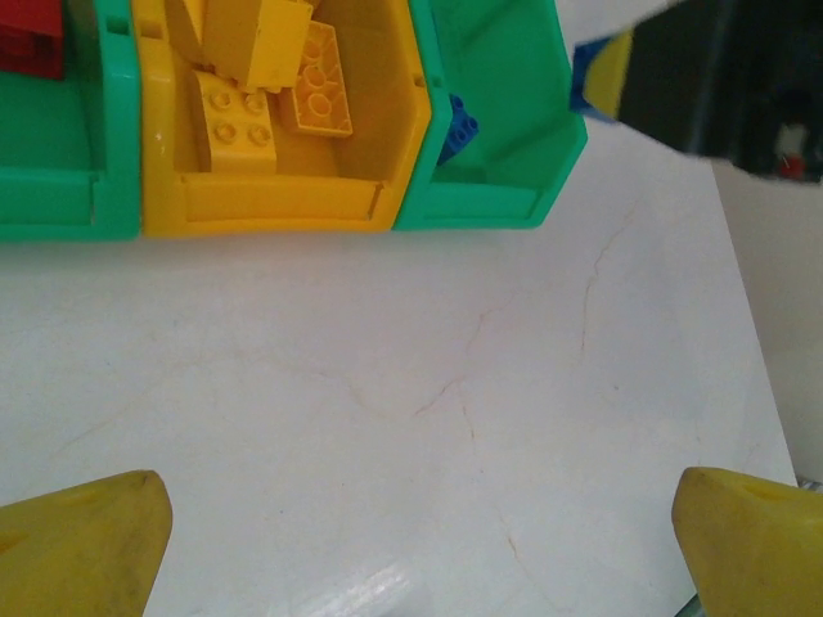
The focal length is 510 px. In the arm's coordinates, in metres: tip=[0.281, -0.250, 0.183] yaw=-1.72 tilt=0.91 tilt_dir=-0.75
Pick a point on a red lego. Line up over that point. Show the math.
Red lego: at (30, 22)
Where the gripper would land: (202, 465)
Error right in the picture ~ -0.085 m
Error up in the picture ~ 0.163 m
Picture right, in the arm's axes = (cos(yaw), sin(yaw)) = (cos(-1.72), sin(-1.72)) = (-0.149, -0.989)
Picture up, in the arm's axes = (-sin(yaw), cos(yaw)) = (0.989, -0.149)
Move = error right * picture right + error up * picture up = -0.085 * (-0.149, -0.989) + 0.163 * (0.989, -0.149) = (0.174, 0.060) m
Target = tip + move = (0.281, -0.250) + (0.174, 0.060) = (0.455, -0.190) m
Distance to move = sqrt(0.174**2 + 0.060**2) = 0.184 m
Lined up already (within 0.02 m)? 0.184 >= 0.02, so no
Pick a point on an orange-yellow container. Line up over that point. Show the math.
Orange-yellow container: at (332, 183)
Where the gripper would land: (202, 465)
Error right in the picture ~ 0.034 m
Error up in the picture ~ 0.128 m
Picture right, in the arm's axes = (cos(yaw), sin(yaw)) = (cos(-1.72), sin(-1.72)) = (-0.149, -0.989)
Picture up, in the arm's axes = (-sin(yaw), cos(yaw)) = (0.989, -0.149)
Move = error right * picture right + error up * picture up = 0.034 * (-0.149, -0.989) + 0.128 * (0.989, -0.149) = (0.122, -0.053) m
Target = tip + move = (0.281, -0.250) + (0.122, -0.053) = (0.403, -0.303) m
Distance to move = sqrt(0.122**2 + (-0.053)**2) = 0.133 m
Lined up already (within 0.02 m)? 0.133 >= 0.02, so no
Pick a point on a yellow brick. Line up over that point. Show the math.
Yellow brick: at (233, 121)
Where the gripper would land: (202, 465)
Error right in the picture ~ -0.007 m (measured in the arm's xy plane; from this camera angle, the point appears right of the landing spot)
Error up in the picture ~ 0.157 m
Picture right, in the arm's axes = (cos(yaw), sin(yaw)) = (cos(-1.72), sin(-1.72)) = (-0.149, -0.989)
Picture up, in the arm's axes = (-sin(yaw), cos(yaw)) = (0.989, -0.149)
Move = error right * picture right + error up * picture up = -0.007 * (-0.149, -0.989) + 0.157 * (0.989, -0.149) = (0.156, -0.016) m
Target = tip + move = (0.281, -0.250) + (0.156, -0.016) = (0.437, -0.266) m
Distance to move = sqrt(0.156**2 + (-0.016)**2) = 0.157 m
Lined up already (within 0.02 m)? 0.157 >= 0.02, so no
